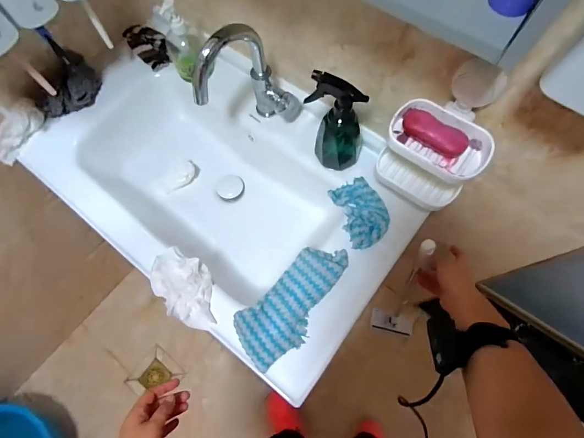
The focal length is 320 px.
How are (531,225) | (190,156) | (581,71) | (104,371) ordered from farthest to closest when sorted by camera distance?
(104,371) → (190,156) → (531,225) → (581,71)

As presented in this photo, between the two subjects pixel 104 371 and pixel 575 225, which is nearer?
pixel 575 225

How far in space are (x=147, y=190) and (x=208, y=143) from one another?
0.178 meters

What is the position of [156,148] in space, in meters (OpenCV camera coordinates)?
(-0.317, -0.164, 0.756)

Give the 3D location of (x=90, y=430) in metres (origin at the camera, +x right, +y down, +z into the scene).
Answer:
(-0.648, 0.678, 1.036)

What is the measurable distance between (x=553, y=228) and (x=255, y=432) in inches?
39.70

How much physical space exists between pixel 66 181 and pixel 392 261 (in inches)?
24.89

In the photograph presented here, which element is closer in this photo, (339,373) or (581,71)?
(581,71)

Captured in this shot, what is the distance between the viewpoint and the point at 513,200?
53.5 centimetres

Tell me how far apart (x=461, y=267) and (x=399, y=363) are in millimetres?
759

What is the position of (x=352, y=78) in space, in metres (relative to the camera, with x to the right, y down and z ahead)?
(0.104, -0.240, 0.551)

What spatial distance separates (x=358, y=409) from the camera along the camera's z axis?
42.15 inches

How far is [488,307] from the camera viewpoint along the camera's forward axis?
454 mm

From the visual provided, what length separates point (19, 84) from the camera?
589 mm

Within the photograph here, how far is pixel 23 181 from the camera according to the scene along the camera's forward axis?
76.0 centimetres

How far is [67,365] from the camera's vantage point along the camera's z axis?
3.626 feet

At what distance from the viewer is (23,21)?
18.46 inches

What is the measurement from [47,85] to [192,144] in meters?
0.288

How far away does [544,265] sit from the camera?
105.1 cm

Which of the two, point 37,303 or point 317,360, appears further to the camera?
point 37,303

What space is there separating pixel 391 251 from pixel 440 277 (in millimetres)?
87

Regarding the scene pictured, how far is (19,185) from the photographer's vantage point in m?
0.753

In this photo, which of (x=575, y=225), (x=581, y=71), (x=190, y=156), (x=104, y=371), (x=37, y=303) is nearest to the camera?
(x=581, y=71)
